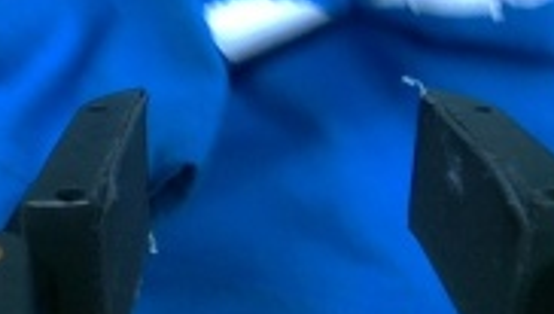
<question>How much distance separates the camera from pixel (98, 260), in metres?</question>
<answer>roughly 0.071 metres</answer>
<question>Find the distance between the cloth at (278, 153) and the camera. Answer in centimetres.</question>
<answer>roughly 15.1 centimetres</answer>
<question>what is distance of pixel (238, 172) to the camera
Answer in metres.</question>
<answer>roughly 0.150 metres</answer>
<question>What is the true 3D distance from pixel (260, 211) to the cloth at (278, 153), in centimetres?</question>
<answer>roughly 1.4 centimetres</answer>
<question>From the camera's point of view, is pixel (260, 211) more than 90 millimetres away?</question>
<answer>yes</answer>
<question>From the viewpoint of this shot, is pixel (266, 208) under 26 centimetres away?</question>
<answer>yes</answer>
